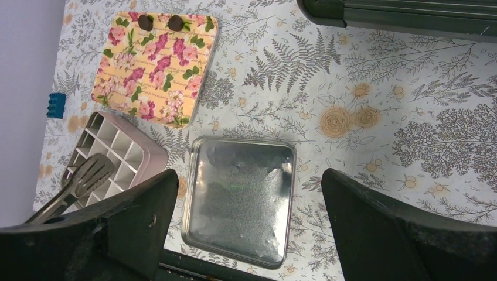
**Question:** Give the horizontal offset in the image from the fingertips to the metal tray at (242, 172). (in millimeters) Use signs: + is right.
**Answer:** -13

**Question:** How far is it, along the gripper's heading, from the fingertips to the metal tray at (242, 172)? (in millimeters)
**Answer:** 143

